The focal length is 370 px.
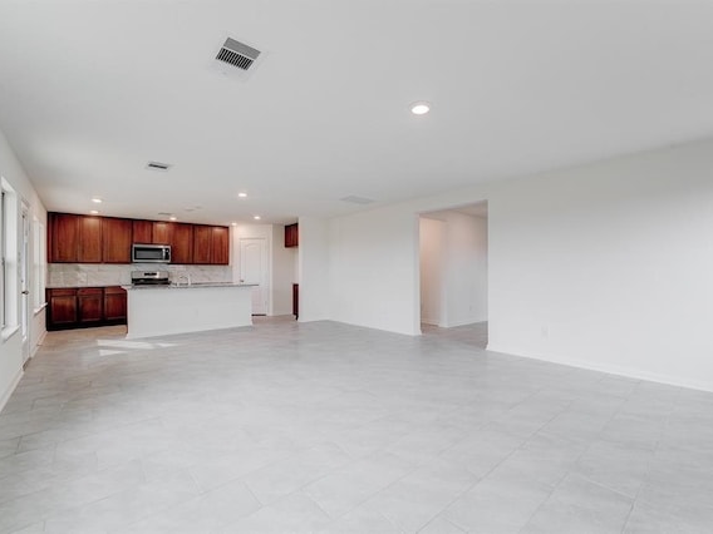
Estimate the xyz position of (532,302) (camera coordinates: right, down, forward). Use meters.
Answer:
(2.36, 0.48, 4.82)

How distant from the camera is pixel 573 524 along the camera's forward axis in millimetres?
1660

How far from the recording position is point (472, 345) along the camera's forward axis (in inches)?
223

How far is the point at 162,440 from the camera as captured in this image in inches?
101

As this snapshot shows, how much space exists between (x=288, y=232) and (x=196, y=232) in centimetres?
228

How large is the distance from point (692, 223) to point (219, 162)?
5.07 meters

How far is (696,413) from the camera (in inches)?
115

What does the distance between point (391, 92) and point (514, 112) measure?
3.49ft

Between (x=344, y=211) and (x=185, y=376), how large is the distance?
4662 millimetres

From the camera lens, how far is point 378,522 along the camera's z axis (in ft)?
5.58

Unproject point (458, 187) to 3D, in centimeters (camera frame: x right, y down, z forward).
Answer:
(156, -121, 554)

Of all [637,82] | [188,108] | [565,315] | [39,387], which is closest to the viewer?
[637,82]

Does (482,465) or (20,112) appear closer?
(482,465)

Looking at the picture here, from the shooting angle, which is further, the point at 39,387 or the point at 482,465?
the point at 39,387

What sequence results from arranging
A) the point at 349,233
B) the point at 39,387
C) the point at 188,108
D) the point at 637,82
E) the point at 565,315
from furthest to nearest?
the point at 349,233 → the point at 565,315 → the point at 39,387 → the point at 188,108 → the point at 637,82

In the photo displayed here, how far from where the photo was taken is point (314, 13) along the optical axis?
184 centimetres

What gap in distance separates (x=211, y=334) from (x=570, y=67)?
21.8 feet

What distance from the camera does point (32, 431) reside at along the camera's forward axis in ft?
8.99

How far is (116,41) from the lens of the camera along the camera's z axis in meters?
2.10

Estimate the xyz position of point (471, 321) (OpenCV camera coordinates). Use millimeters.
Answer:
(2601, 1231, 8210)

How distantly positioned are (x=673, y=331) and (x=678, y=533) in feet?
9.12

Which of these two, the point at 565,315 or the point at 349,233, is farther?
the point at 349,233

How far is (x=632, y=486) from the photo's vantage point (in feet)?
6.37
